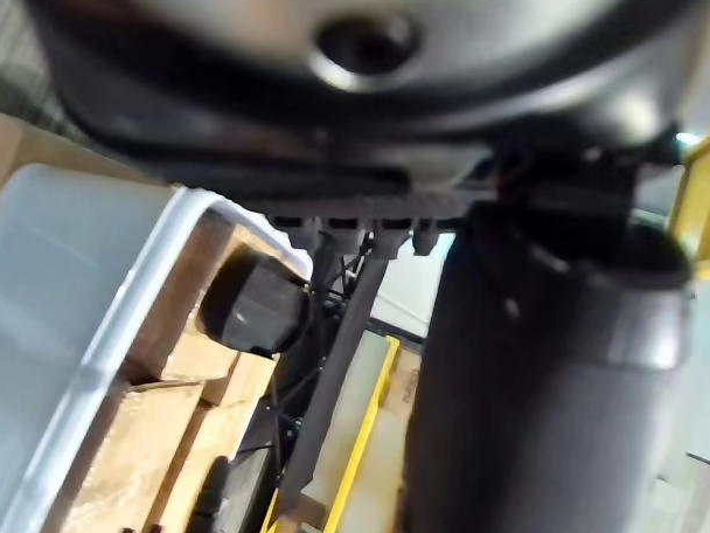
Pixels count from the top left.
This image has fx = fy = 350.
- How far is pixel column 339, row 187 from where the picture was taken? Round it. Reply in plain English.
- Along the camera's viewing axis, pixel column 339, row 187 is 7cm out.
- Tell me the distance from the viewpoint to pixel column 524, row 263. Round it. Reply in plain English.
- Relative to the camera, pixel column 524, row 263 sits at a depth of 5cm.
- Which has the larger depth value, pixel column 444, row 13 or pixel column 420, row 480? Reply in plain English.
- In terms of distance to the camera, between pixel column 444, row 13 and pixel column 420, row 480 the larger belongs to pixel column 420, row 480.
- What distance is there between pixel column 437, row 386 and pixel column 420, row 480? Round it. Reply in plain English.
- Between pixel column 437, row 386 and pixel column 420, row 480, the distance is 2cm.
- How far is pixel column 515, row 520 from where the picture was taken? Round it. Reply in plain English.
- The picture puts pixel column 515, row 520 at a depth of 5cm.
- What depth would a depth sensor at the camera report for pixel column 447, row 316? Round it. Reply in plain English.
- In this image, the depth of pixel column 447, row 316 is roughly 6cm.
